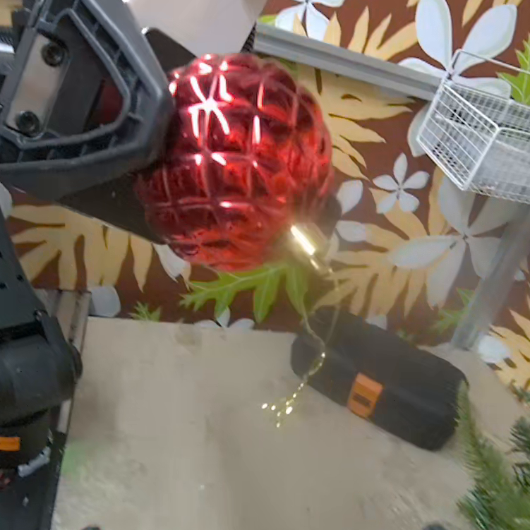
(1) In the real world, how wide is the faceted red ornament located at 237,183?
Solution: 44 mm
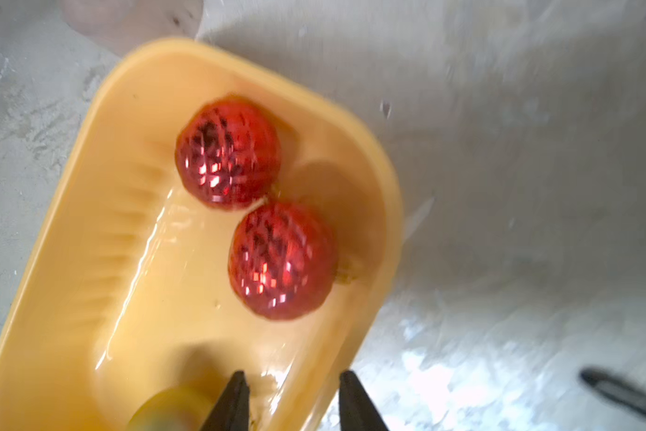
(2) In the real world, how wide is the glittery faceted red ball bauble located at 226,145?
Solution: 50 mm
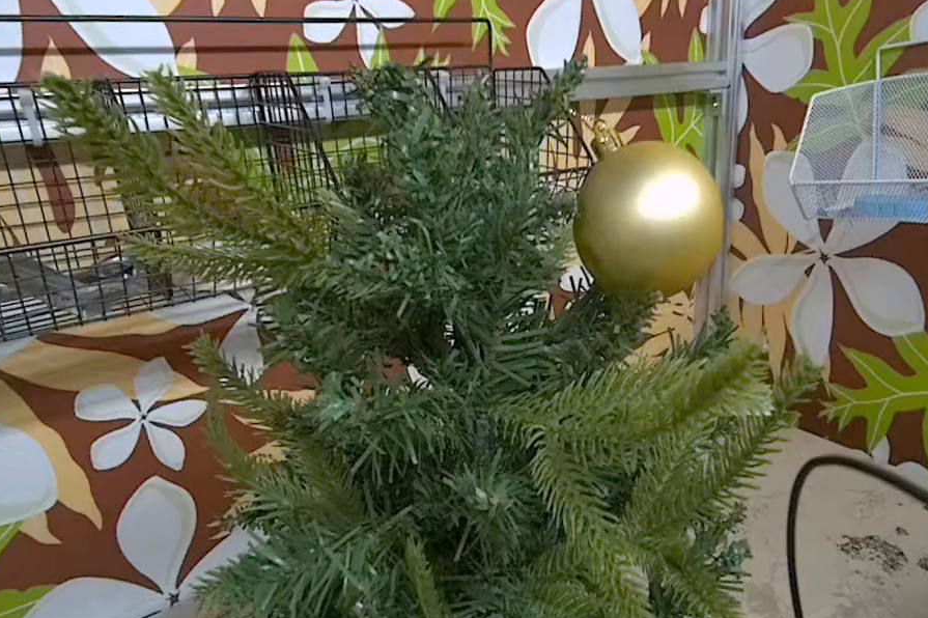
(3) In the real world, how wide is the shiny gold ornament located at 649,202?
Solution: 55 mm
